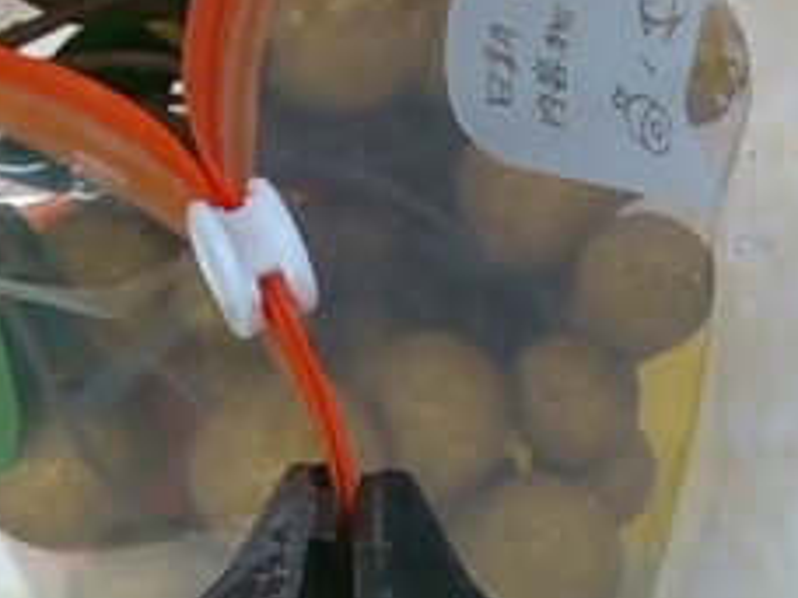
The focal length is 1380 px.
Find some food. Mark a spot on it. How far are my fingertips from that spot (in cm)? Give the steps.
Where the fingertips would meet: pixel (357, 488), depth ≈ 14.9 cm
Food: pixel (484, 396), depth ≈ 19.7 cm
Ahead = object depth - fingertip depth = 19.7 - 14.9 = 4.8 cm
Right of the fingertips ≈ 1.7 cm
Down from the fingertips ≈ -0.7 cm
Straight-line distance = √(ahead² + right² + down²) = √(4.8² + 1.7² + (-0.7)²) = 5.1 cm
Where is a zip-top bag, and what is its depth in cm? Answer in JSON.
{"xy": [586, 43], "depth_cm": 20.4}
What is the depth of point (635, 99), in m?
0.212
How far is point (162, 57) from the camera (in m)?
0.190
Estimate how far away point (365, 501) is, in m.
0.129
